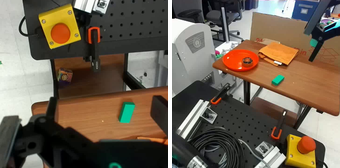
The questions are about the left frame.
| distance between the surface at (57, 52) and the surface at (161, 70) | 4 ft |
| the surface at (164, 81) depth from viewpoint | 4 ft |
| the surface at (161, 70) distance to camera | 4 ft |
